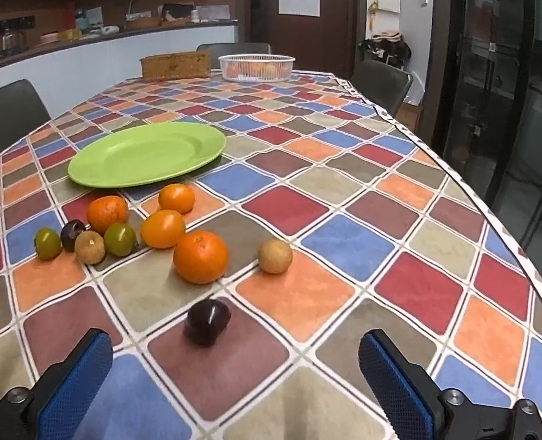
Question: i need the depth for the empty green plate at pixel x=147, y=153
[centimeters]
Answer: 41.0 cm

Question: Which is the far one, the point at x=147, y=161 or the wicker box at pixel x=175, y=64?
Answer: the wicker box at pixel x=175, y=64

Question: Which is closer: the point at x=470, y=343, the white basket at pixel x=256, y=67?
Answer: the point at x=470, y=343

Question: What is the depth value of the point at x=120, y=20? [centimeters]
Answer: 183.1 cm

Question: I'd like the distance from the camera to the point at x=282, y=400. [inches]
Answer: 5.9 in

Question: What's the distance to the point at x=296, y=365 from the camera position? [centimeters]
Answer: 17.0 cm

